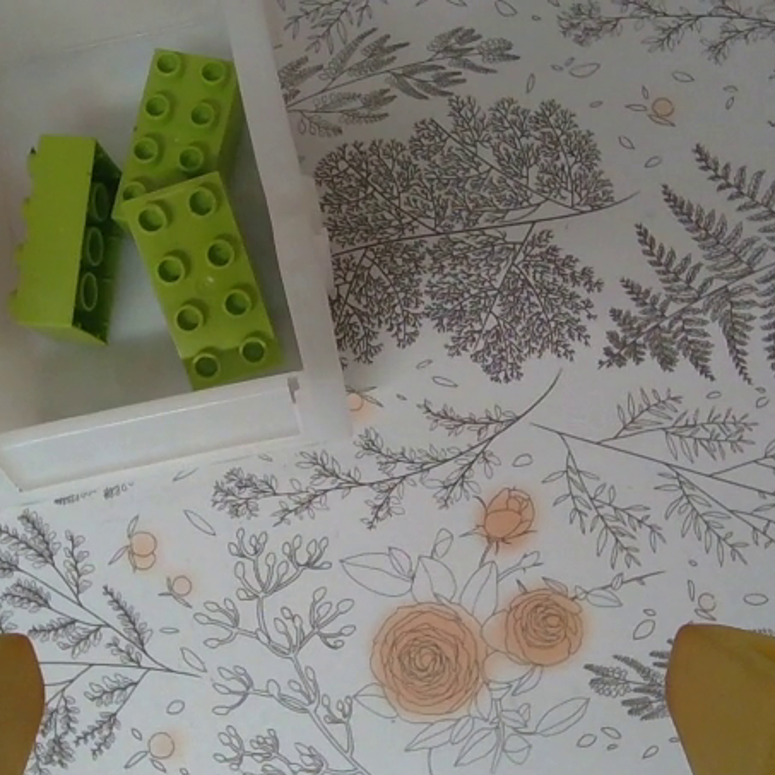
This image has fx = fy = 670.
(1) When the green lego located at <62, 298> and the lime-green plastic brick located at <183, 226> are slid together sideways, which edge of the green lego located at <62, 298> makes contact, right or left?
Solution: Right
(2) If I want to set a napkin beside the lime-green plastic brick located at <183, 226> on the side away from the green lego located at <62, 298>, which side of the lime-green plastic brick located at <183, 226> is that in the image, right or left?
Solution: Right
